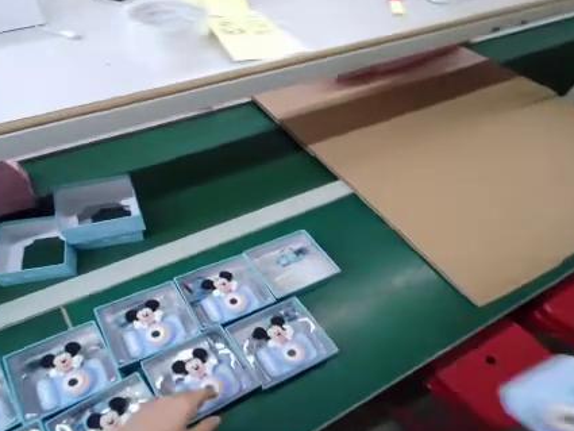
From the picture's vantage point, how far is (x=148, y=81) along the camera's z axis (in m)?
0.451

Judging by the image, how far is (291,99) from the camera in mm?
1115

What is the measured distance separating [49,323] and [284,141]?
27.92 inches

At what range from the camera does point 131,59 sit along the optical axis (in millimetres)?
462

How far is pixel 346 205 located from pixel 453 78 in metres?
0.731

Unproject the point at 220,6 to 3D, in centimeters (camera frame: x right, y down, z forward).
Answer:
(-9.3, -38.7, 54.4)

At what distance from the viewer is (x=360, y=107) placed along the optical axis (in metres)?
1.152

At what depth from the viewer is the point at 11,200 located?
0.830 metres

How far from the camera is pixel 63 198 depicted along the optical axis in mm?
758

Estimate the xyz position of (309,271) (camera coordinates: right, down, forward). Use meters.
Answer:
(0.036, 0.123, 0.759)

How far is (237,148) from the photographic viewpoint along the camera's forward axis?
40.32 inches

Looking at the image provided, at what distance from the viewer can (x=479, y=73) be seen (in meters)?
1.257

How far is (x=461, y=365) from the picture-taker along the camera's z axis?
1073 mm

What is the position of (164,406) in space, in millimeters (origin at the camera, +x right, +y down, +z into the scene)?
(-131, 263, 477)
